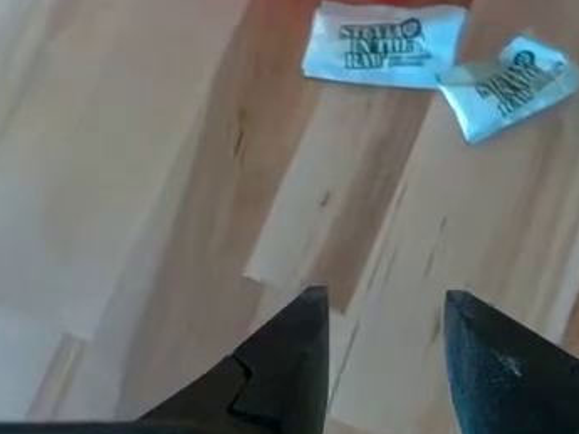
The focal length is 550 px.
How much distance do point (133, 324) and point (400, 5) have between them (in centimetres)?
17.1

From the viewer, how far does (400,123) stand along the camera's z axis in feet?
0.739

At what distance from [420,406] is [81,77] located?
0.628 feet

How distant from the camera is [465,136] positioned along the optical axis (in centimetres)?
22.4

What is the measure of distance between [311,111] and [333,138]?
0.014 m

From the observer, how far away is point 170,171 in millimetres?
226

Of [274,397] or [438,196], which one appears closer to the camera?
[274,397]

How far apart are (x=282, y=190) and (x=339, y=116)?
1.53 inches

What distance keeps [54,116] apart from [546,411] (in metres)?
0.217

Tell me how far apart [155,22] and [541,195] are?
17.7cm

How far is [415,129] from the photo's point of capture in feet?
0.737

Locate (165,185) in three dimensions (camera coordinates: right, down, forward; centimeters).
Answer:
(-4.9, -1.3, 22.5)

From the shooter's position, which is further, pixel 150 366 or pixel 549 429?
pixel 150 366

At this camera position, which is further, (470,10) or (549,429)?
(470,10)

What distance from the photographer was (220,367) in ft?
0.244

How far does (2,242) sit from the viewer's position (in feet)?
0.737

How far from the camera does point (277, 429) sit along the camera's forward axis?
0.211 ft

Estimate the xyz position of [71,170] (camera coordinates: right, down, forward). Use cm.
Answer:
(-8.6, -1.9, 22.7)

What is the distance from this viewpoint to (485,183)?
22.2 cm

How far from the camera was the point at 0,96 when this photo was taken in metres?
0.230

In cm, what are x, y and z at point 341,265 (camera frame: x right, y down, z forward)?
(2.2, 2.0, 22.0)
